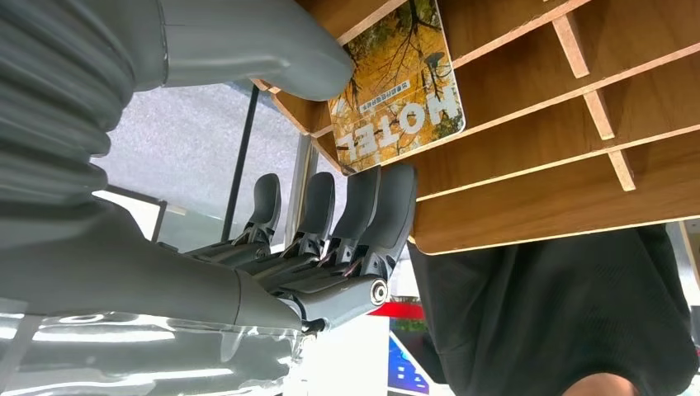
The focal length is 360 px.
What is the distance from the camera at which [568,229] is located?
0.413ft

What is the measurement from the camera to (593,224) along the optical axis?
121 mm

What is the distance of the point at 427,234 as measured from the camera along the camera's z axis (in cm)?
16.8
